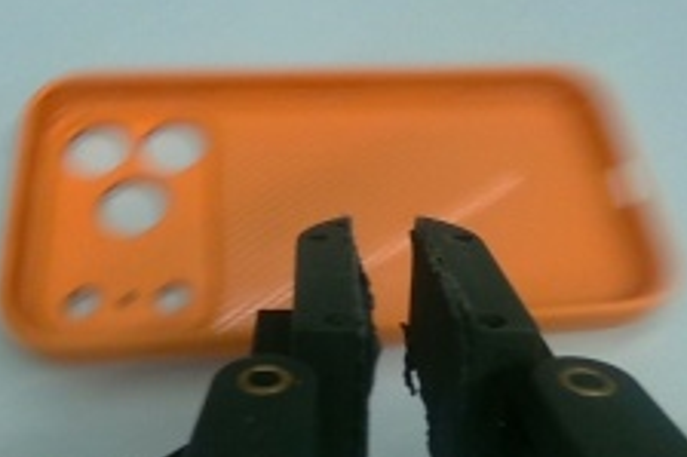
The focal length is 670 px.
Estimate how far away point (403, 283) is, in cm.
14.9
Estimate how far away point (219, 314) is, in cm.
14.8
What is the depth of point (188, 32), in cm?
18.9
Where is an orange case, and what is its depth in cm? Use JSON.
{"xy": [470, 148], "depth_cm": 17.1}
